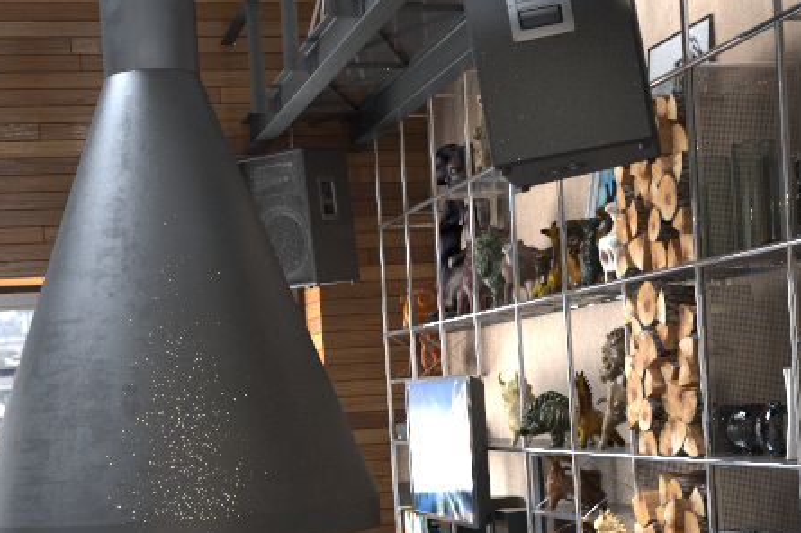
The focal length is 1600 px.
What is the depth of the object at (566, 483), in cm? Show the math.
Endpoints: (546, 493), (605, 494)
Actual size ≈ 22.7 cm
Size in pixels = √((605 - 546)² + (494 - 493)²) = 59 px
Distance from the camera = focal length · actual size / size in pixels = 1600 · 22.7 / 59 = 615.6 cm
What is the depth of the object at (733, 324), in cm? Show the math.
Endpoints: (683, 320), (787, 324)
Actual size ≈ 31.2 cm
Size in pixels = √((787 - 683)² + (324 - 320)²) = 104 px
Distance from the camera = focal length · actual size / size in pixels = 1600 · 31.2 / 104 = 480.0 cm
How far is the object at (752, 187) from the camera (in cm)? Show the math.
Endpoints: (753, 139), (758, 246)
Actual size ≈ 30.1 cm
Size in pixels = √((758 - 753)² + (246 - 139)²) = 107 px
Distance from the camera = focal length · actual size / size in pixels = 1600 · 30.1 / 107 = 450.1 cm
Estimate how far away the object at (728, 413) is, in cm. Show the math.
Endpoints: (669, 406), (787, 425)
Actual size ≈ 35.3 cm
Size in pixels = √((787 - 669)² + (425 - 406)²) = 120 px
Distance from the camera = focal length · actual size / size in pixels = 1600 · 35.3 / 120 = 470.7 cm
